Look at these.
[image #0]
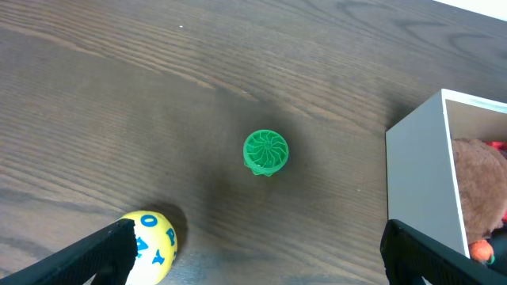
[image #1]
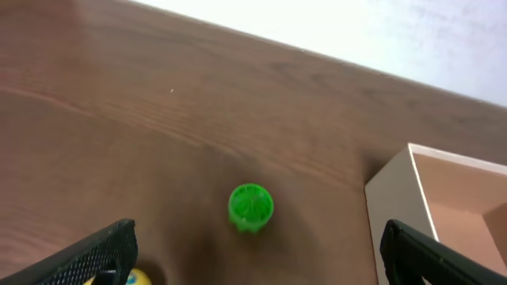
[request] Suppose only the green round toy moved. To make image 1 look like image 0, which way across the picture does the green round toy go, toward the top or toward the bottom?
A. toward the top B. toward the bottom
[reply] A
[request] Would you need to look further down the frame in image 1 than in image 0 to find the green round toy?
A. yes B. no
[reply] A
